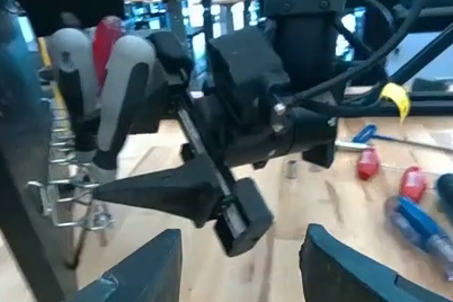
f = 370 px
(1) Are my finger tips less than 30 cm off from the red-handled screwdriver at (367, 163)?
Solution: No
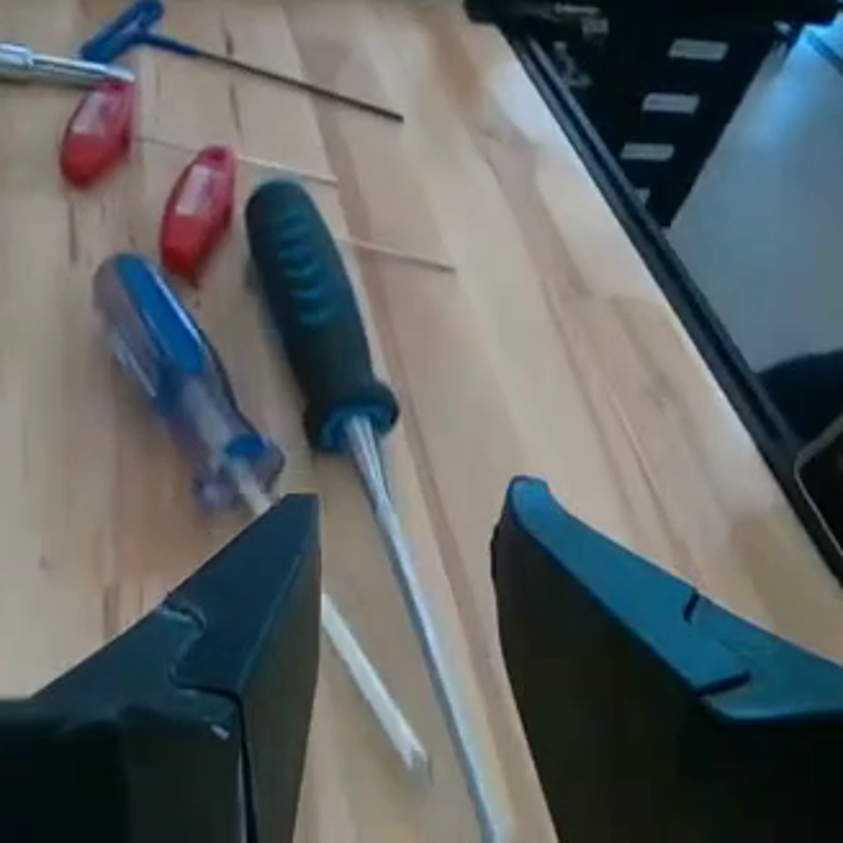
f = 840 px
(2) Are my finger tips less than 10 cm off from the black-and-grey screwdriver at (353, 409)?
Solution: No
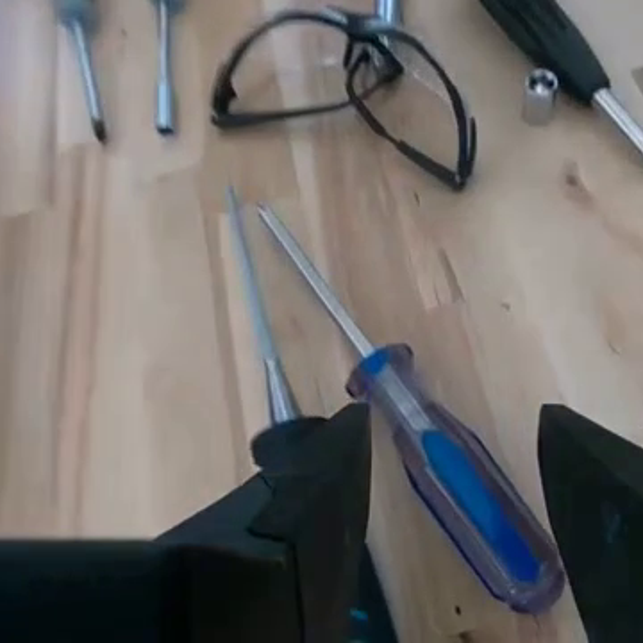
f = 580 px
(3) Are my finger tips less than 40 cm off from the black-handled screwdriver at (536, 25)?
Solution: Yes
